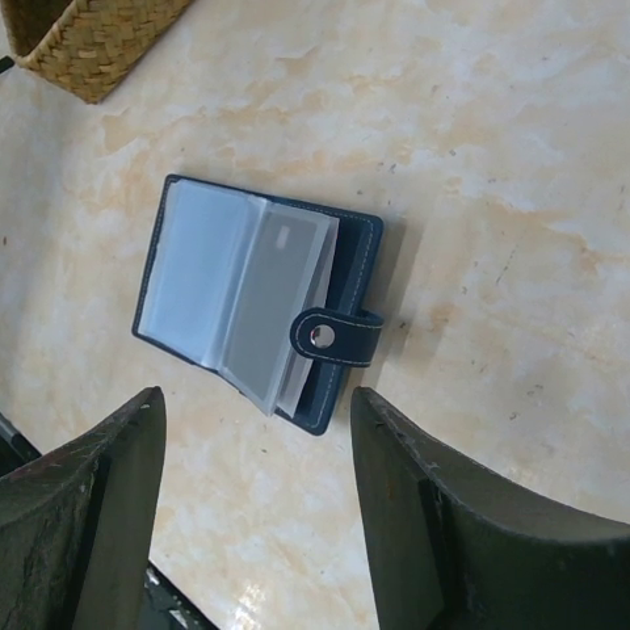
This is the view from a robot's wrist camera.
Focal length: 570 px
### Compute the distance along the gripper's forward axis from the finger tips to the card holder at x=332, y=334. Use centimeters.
7.0 cm

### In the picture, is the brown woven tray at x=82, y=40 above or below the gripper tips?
Above

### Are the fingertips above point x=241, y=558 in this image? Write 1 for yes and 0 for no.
1

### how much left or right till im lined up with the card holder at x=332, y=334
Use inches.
Right: 1.2 in

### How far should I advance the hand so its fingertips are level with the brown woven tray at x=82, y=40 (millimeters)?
272 mm

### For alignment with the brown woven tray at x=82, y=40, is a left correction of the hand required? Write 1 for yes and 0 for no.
1

